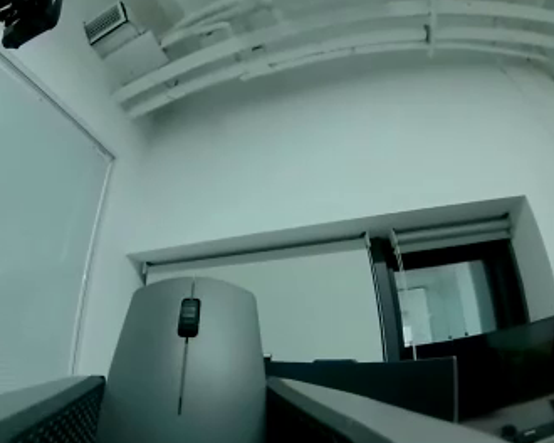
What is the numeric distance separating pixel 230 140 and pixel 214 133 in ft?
0.530

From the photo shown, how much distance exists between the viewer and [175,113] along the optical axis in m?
1.878

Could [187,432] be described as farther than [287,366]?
No

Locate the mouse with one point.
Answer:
(187,406)

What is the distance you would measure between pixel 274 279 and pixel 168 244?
595mm

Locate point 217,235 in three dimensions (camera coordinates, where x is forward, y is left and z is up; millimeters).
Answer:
(1257, 294, -68)

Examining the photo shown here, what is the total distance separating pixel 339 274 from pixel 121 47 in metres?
1.889

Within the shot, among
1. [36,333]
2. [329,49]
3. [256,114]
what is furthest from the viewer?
[256,114]

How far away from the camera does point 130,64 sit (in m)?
1.438

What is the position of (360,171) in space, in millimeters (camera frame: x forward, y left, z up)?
(1314, -411, 243)

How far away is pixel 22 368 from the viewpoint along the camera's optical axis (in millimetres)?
533

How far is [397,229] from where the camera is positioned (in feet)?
4.264

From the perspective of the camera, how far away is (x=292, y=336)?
1133 mm

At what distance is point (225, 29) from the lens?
1.386m

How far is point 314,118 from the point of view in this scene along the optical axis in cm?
154.3

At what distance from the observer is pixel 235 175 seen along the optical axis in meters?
1.433

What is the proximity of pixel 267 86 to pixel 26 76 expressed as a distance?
4.906 feet

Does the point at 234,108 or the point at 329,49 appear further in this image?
the point at 234,108
